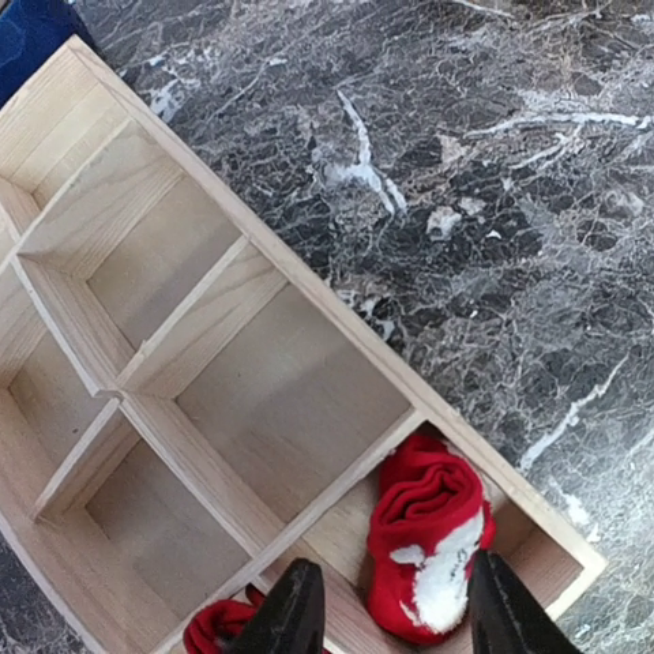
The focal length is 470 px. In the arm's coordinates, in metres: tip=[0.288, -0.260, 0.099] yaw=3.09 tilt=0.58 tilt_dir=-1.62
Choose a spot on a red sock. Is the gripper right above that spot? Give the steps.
Red sock: at (432, 521)
Where the gripper would land: (396, 532)
Offset right in the image ≈ 0.010 m
Offset up in the image ≈ 0.004 m
Image right, in the arm's axes = (cos(yaw), sin(yaw)) = (cos(3.09), sin(3.09)) = (-0.999, 0.052)
Image up, in the arm's axes = (-sin(yaw), cos(yaw)) = (-0.052, -0.999)
Move = offset right × image right + offset up × image up = 0.010 × (-0.999, 0.052) + 0.004 × (-0.052, -0.999) = (-0.010, -0.003) m
Target = tip + move = (0.288, -0.260) + (-0.010, -0.003) = (0.278, -0.263) m
Distance to move = √((-0.010)² + (-0.003)²) = 0.010 m
Lined up (within 0.02 m)? 0.010 < 0.02, so yes
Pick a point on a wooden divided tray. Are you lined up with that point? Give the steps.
Wooden divided tray: at (184, 414)
Where the gripper would land: (396, 532)
Offset right in the image ≈ -0.087 m
Offset up in the image ≈ 0.032 m
Image right, in the arm's axes = (cos(yaw), sin(yaw)) = (cos(3.09), sin(3.09)) = (-0.999, 0.052)
Image up, in the arm's axes = (-sin(yaw), cos(yaw)) = (-0.052, -0.999)
Move = offset right × image right + offset up × image up = -0.087 × (-0.999, 0.052) + 0.032 × (-0.052, -0.999) = (0.085, -0.036) m
Target = tip + move = (0.288, -0.260) + (0.085, -0.036) = (0.373, -0.296) m
Distance to move = √(0.085² + (-0.036)²) = 0.092 m
Lined up (within 0.02 m)? 0.092 ≥ 0.02, so no
